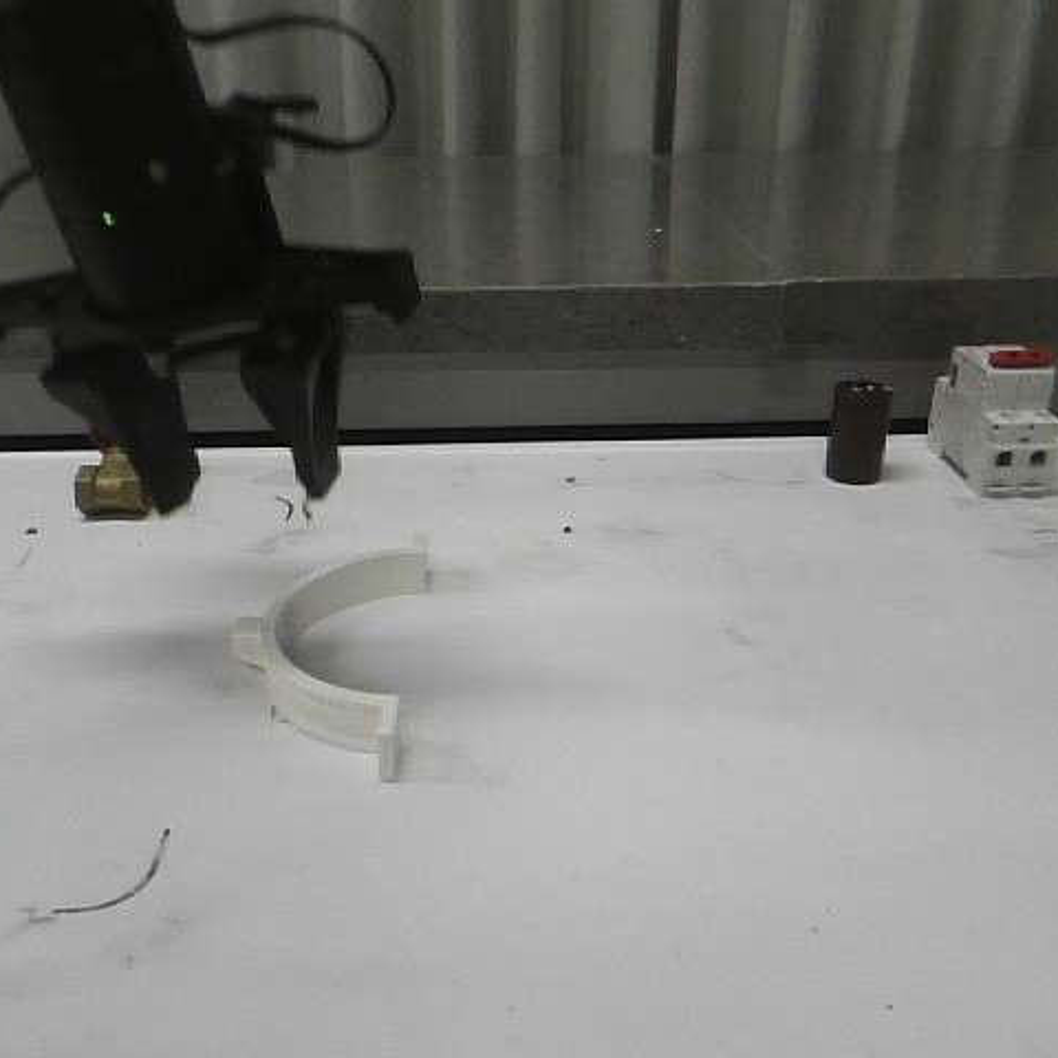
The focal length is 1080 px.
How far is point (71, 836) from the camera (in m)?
0.347
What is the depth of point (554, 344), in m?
0.629
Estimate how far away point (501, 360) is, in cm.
64.4
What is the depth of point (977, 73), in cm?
123.4
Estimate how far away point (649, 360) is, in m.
0.647
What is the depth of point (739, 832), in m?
0.346
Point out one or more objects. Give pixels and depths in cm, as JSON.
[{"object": "dark brown cylindrical coupling", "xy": [856, 435], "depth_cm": 57.8}]
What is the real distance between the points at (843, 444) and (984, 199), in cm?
83.0
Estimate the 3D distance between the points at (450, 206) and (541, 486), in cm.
72.9
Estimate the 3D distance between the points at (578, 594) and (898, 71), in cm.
96.4
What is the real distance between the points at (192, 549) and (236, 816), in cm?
21.0
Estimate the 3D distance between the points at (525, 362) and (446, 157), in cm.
66.8
